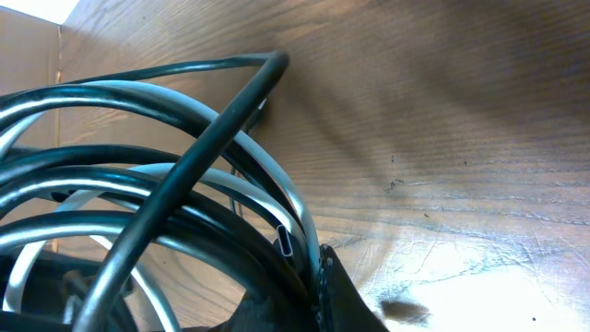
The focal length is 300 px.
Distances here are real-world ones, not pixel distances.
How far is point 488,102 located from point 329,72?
0.399 feet

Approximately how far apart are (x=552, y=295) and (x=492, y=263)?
1.14 inches

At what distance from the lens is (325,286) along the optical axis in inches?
2.71

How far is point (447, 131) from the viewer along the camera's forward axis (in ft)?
0.636

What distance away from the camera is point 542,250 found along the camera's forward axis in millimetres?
162

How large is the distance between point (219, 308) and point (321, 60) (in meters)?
0.291

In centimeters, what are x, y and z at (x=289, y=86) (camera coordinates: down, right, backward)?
(-7.4, -0.3, -28.3)

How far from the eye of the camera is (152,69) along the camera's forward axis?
45.4 cm

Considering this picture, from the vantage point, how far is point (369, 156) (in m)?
0.229

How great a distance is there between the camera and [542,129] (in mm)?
163

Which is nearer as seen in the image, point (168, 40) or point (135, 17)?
point (168, 40)

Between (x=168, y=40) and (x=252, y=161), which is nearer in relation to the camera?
(x=252, y=161)

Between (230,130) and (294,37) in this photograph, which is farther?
(294,37)

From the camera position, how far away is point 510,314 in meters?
0.171

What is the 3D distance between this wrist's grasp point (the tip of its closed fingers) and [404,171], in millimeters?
144

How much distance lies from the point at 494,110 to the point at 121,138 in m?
0.564

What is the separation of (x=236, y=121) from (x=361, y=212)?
0.565 feet

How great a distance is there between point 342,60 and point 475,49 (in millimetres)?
96

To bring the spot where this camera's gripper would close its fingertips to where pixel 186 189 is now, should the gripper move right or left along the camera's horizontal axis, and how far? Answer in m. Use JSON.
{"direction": "left", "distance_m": 0.026}

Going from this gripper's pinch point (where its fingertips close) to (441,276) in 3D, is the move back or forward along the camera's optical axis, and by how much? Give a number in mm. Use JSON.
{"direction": "forward", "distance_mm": 99}

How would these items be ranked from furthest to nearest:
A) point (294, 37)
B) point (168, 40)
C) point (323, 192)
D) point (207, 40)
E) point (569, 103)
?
1. point (168, 40)
2. point (207, 40)
3. point (294, 37)
4. point (323, 192)
5. point (569, 103)

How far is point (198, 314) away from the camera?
1.215ft

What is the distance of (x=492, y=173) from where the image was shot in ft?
0.582

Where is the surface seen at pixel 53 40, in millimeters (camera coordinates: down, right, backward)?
(-354, -678, -842)

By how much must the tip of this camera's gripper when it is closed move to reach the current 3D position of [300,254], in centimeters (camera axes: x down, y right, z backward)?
(-0.7, 0.3, 0.0)

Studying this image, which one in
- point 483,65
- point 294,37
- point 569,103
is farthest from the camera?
point 294,37

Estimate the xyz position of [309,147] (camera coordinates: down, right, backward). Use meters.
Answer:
(-0.016, 0.015, -0.266)
